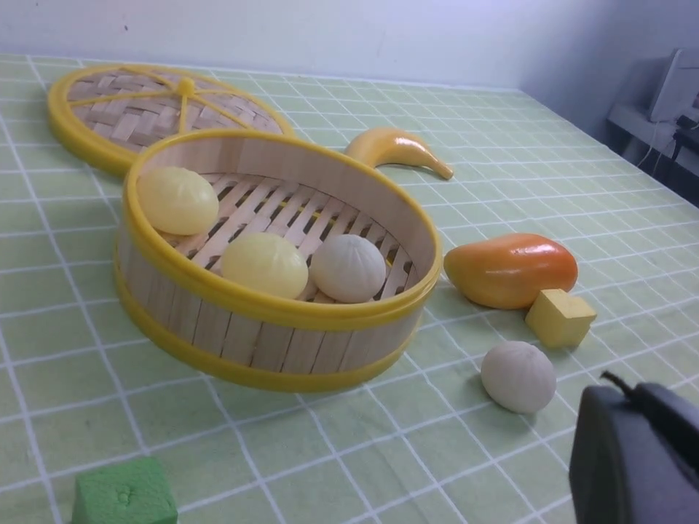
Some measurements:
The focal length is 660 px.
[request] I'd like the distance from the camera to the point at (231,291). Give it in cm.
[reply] 36.6
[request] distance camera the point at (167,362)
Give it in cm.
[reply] 39.7
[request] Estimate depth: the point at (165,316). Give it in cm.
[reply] 39.4
